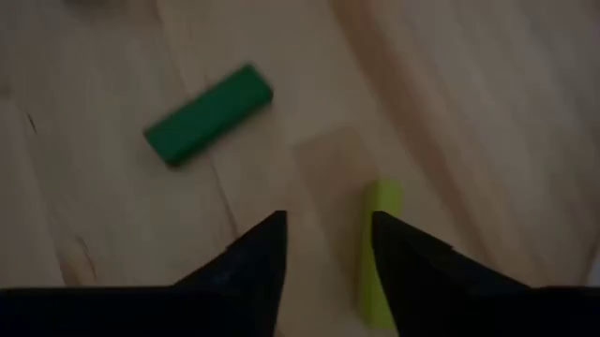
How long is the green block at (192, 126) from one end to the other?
0.072 m
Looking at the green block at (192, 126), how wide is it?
0.024 m
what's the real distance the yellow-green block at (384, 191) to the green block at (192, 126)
0.113 m
